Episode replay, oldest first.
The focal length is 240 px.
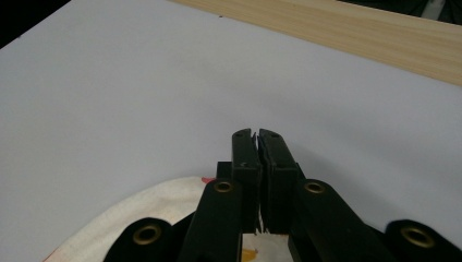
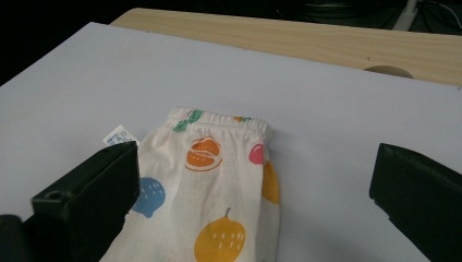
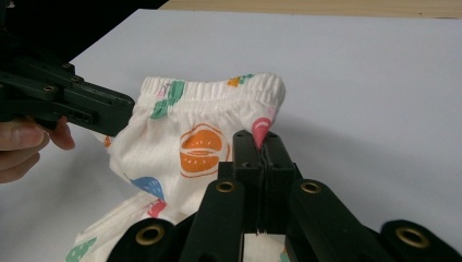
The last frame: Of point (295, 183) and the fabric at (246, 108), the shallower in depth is point (295, 183).
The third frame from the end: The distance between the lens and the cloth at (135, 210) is 127 mm.
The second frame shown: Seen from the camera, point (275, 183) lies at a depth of 162 mm.
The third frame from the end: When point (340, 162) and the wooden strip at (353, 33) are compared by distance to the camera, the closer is point (340, 162).
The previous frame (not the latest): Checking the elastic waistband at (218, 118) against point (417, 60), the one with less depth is the elastic waistband at (218, 118).
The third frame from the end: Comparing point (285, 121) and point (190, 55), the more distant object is point (190, 55).
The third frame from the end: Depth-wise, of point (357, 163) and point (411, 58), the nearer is point (357, 163).
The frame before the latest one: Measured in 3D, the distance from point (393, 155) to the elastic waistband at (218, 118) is 121 mm.
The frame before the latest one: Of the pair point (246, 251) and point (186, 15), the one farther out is point (186, 15).
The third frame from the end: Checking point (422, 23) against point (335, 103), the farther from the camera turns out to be point (422, 23).
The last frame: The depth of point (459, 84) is 161 mm.
